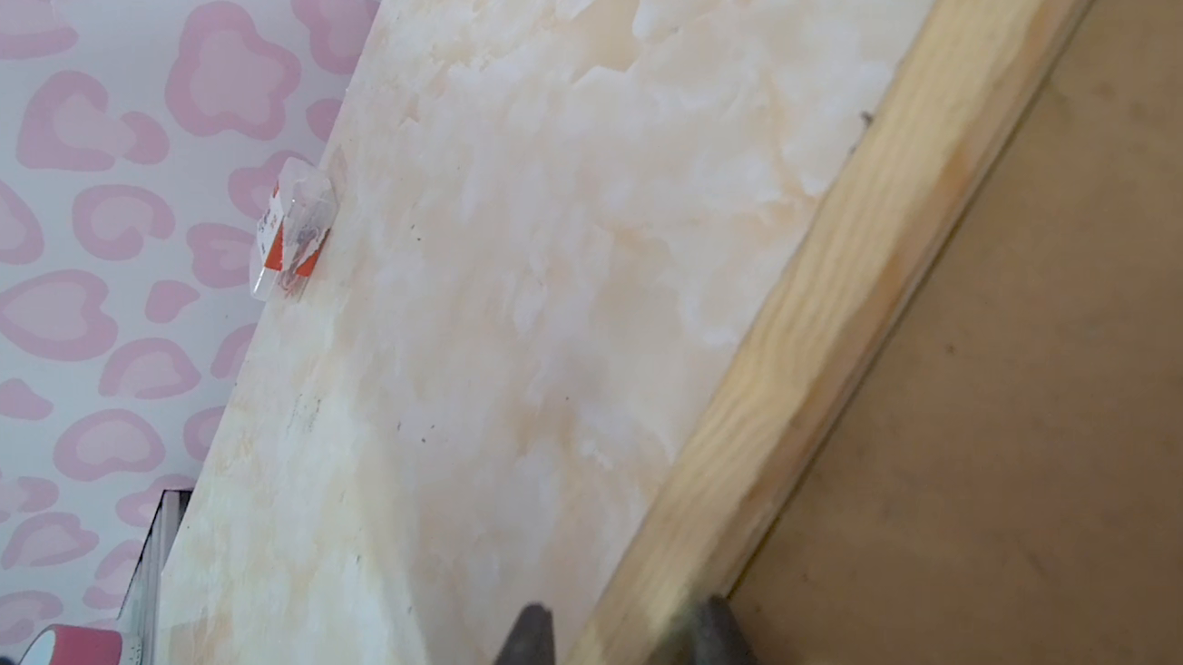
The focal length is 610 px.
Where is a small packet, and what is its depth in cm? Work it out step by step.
Location: (295, 222)
Edge pixels: (265, 299), (317, 167)
Apparent size = sqrt((317 - 265)^2 + (299 - 167)^2) = 142 px
Physical size: about 7.8 cm
Depth = focal length * physical size / apparent size = 610 * 7.8 / 142 = 33.5 cm
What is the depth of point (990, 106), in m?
0.079
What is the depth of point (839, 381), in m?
0.088
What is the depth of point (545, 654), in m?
0.084
